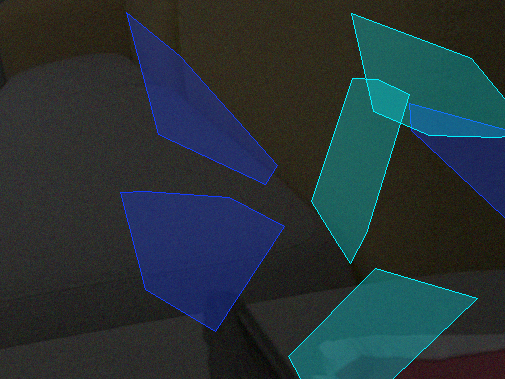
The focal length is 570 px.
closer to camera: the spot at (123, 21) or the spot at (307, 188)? It looks like the spot at (307, 188) is nearer.
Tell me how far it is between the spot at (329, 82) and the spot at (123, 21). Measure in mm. Looks like 2134 millimeters.
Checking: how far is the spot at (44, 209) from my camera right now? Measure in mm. The camera is 622 millimeters from the spot at (44, 209).
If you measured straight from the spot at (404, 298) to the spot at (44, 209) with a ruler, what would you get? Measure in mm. Estimated: 395 millimeters.
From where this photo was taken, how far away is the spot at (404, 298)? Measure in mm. 414 millimeters from the camera.
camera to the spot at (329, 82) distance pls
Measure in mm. Close to 651 millimeters.
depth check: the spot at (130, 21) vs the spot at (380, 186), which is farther The spot at (130, 21) sits farther back.
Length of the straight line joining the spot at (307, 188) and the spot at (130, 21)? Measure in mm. 1925 millimeters or so.
